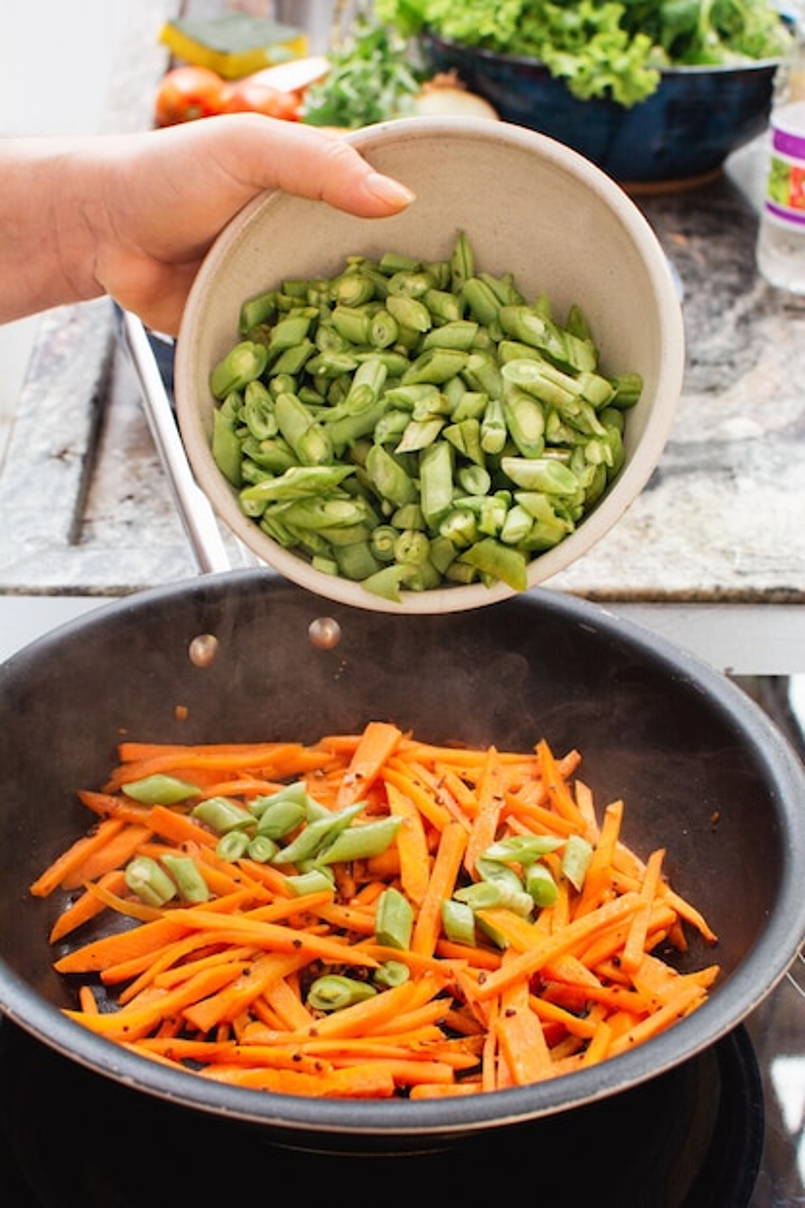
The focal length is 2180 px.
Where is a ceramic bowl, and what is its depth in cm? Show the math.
Position in the image: (504, 234)
Edges: (176, 365), (663, 253)
Span in pixels = sqrt((663 - 176)**2 + (365 - 253)**2) = 500 px
Actual span ~ 17.1 cm
Depth = focal length * actual span / span in pixels = 2180 * 17.1 / 500 = 74.6 cm
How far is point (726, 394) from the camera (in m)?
1.097
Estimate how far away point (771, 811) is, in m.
0.717
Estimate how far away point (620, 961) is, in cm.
73.3
